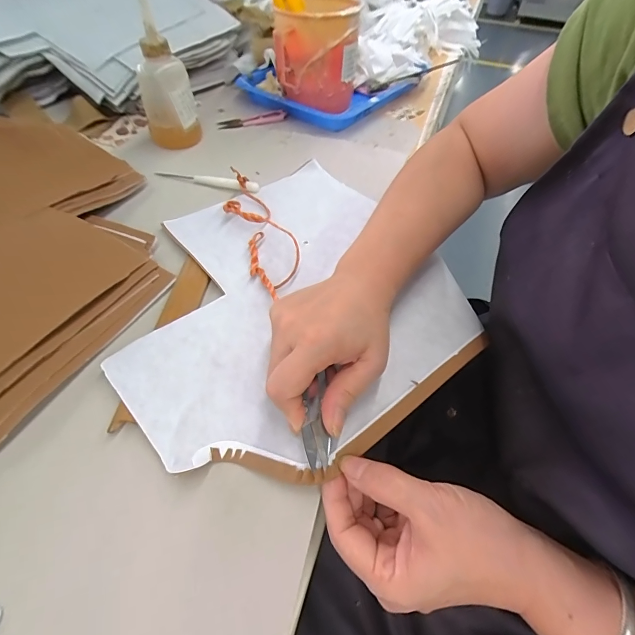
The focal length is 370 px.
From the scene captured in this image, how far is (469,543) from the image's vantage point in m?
0.184

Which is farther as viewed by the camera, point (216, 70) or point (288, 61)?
point (216, 70)

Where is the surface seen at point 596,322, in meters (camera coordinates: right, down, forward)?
(0.136, 0.002, 0.180)

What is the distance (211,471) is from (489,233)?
0.475 metres

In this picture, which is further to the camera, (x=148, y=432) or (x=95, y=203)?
(x=95, y=203)

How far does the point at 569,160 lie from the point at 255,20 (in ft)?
1.981

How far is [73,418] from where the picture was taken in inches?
10.00

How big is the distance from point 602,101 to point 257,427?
294 millimetres

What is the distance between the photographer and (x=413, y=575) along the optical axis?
7.37 inches

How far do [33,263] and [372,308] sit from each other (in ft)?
0.997

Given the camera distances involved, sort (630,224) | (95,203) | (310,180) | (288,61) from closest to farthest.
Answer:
(630,224), (95,203), (310,180), (288,61)

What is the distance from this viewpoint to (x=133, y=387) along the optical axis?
0.263 m

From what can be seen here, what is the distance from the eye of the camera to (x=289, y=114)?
54.7 cm

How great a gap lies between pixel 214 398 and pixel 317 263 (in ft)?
0.525

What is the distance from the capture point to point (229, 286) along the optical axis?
33.2 cm

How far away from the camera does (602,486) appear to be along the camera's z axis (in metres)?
0.187

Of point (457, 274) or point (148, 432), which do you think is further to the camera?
point (457, 274)

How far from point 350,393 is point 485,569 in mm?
112

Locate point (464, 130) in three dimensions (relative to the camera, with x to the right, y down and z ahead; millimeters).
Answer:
(123, -156, 310)

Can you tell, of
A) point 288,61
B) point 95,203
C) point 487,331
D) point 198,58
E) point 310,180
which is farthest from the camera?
point 198,58

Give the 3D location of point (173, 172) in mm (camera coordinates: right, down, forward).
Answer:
(-175, -176, 450)

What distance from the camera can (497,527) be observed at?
0.610 ft

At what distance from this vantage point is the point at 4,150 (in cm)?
38.2
